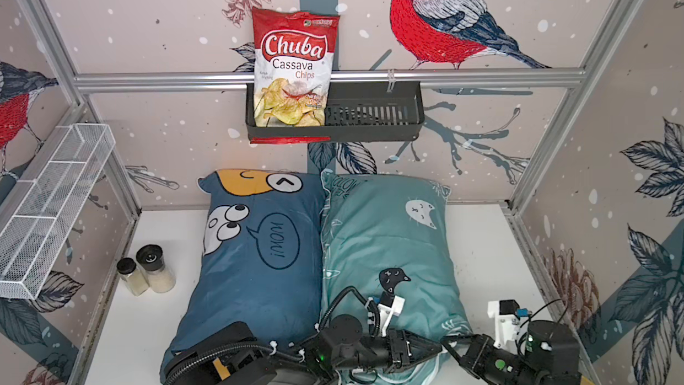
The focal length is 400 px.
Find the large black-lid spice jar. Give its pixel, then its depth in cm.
(149, 257), 97.1 cm
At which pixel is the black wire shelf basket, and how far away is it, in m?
(287, 102), 0.890 m
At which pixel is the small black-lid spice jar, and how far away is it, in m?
(127, 266), 0.978 m
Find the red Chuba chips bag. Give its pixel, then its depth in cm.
(293, 52), 84.2 cm
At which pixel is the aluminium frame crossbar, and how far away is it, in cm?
(85, 79), 94.9 cm
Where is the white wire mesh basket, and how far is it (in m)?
(14, 264), 0.710 m
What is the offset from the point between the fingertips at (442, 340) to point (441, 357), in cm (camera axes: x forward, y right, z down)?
0.4, -0.1, 3.4
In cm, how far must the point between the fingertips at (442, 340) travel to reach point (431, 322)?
9.1
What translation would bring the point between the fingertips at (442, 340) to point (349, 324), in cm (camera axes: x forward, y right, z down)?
-8.1, -18.7, -4.8
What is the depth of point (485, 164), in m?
1.18
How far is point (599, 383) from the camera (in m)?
0.93
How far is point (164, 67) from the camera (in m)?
0.94
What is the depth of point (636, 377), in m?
0.83
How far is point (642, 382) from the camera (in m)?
0.81
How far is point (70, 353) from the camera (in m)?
0.95
